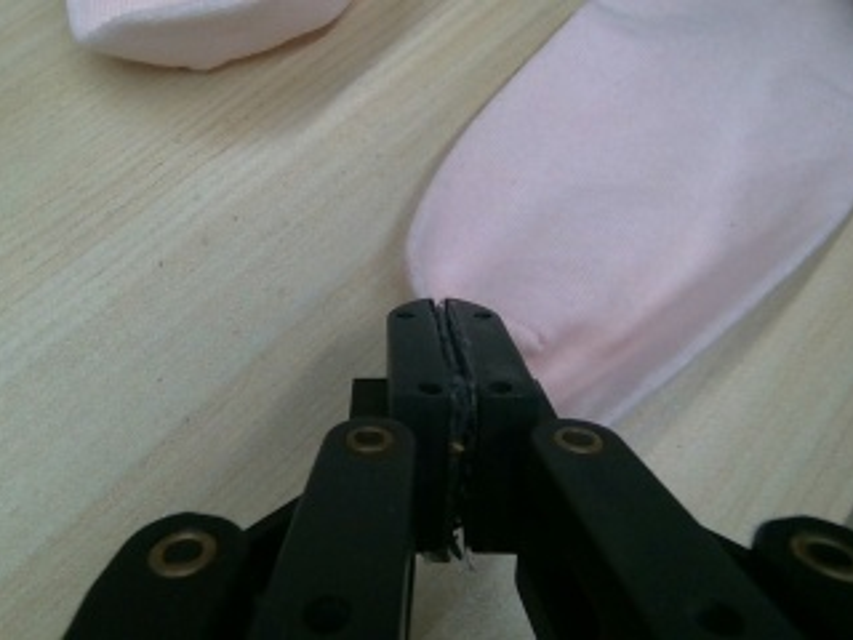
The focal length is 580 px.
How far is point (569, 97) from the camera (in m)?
0.139
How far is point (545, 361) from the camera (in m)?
0.102
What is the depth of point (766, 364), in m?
0.125
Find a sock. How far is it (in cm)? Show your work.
Position in the image: (195, 33)
Endpoints: (73, 34), (305, 34)
Size in the image = 305 - 73 = 232 px
Actual size: about 4.7 cm
Depth = focal length * actual size / size in the image = 580 * 4.7 / 232 = 11.8 cm
